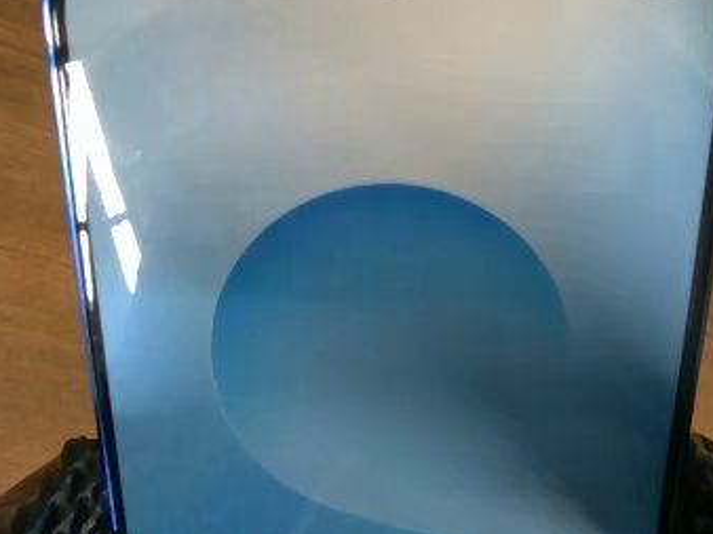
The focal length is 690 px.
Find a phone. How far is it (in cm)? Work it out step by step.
Location: (393, 115)
Opposite edges: (76, 267), (711, 267)
Size in pixels = 711 - 76 = 635 px
Physical size ~ 7.4 cm
Depth = focal length * physical size / size in pixels = 690 * 7.4 / 635 = 8.0 cm
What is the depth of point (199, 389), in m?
0.08
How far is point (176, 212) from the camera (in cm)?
7.8
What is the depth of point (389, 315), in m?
0.08
